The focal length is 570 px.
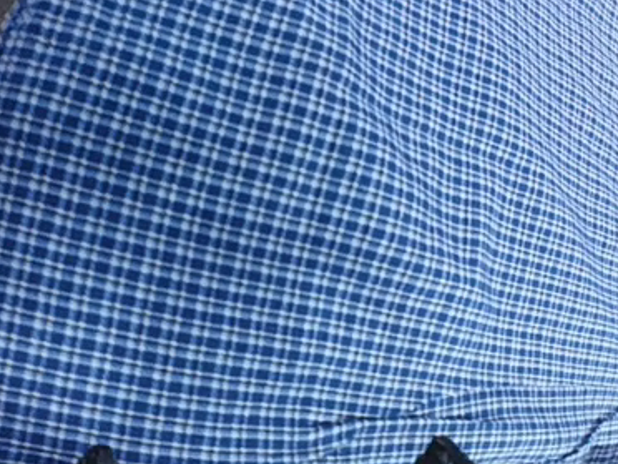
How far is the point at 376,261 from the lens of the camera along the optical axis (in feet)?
0.586

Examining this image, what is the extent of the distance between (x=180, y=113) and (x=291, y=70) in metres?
0.036

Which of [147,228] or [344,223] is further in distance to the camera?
[344,223]

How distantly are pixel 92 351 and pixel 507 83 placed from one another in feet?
0.586

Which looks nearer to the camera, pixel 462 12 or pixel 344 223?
pixel 344 223

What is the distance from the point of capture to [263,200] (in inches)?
6.47

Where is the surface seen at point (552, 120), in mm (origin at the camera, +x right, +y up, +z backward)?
(108, 46, -232)

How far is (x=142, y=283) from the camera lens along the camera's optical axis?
0.151m

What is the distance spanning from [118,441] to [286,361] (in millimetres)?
55

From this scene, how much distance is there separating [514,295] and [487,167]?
5.3 centimetres

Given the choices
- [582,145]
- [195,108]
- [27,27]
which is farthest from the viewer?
[582,145]

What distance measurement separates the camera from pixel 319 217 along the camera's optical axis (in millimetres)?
172

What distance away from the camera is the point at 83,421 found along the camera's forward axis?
0.465ft

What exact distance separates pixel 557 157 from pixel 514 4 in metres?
0.069

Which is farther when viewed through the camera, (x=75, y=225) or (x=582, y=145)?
(x=582, y=145)

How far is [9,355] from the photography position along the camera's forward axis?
0.435ft

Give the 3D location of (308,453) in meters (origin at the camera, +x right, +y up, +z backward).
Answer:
(0.001, -0.070, -0.172)

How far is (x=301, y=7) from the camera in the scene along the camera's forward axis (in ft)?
0.538

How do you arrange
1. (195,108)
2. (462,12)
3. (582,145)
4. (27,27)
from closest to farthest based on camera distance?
(27,27) < (195,108) < (462,12) < (582,145)

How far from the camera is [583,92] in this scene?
24.7 cm

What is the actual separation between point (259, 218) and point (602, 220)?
0.177m

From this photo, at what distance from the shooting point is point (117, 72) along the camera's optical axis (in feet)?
0.467

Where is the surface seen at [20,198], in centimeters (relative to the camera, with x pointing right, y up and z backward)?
(-7.5, 0.7, -13.5)
